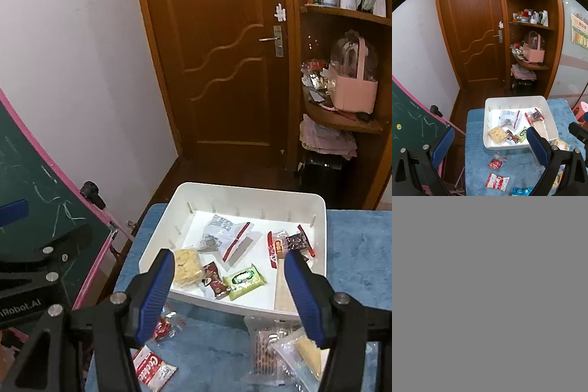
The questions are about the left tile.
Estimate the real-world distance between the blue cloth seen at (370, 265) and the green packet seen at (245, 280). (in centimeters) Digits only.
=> 26.2
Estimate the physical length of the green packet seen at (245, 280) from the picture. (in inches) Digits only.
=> 2.5
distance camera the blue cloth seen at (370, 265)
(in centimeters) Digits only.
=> 38.8
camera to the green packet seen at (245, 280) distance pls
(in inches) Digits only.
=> 15.7
